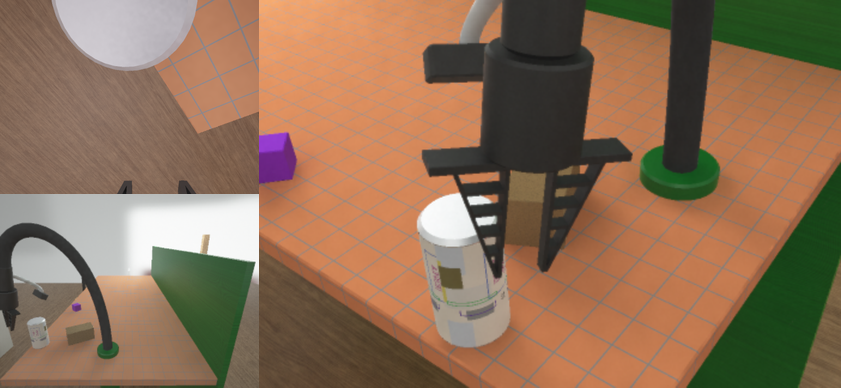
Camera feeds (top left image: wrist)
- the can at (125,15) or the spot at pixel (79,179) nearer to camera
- the can at (125,15)
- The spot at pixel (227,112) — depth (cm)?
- 25.2 centimeters
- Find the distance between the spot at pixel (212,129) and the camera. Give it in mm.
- 1373 millimeters
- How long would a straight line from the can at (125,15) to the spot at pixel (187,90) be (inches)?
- 6.5 inches
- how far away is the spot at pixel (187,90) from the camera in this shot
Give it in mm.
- 248 millimeters
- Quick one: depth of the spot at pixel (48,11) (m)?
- 1.191 meters
